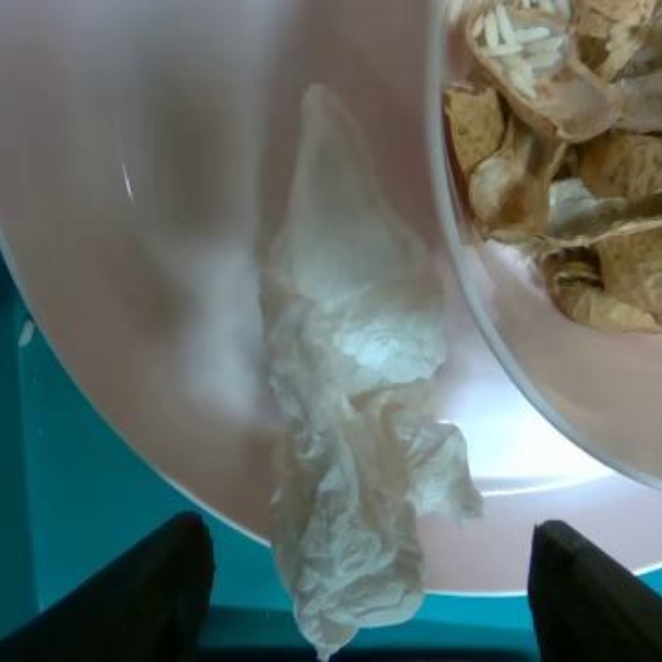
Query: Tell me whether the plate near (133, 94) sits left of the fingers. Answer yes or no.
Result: Yes.
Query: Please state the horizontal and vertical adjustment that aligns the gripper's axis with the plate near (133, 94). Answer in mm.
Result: It's 38 mm left and 65 mm up in the gripper's frame.
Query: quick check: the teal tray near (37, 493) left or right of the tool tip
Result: For the teal tray near (37, 493), it's left.
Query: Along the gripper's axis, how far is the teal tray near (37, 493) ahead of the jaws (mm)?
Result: Looks like 30 mm.
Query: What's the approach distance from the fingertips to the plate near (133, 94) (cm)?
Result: Close to 3.1 cm.
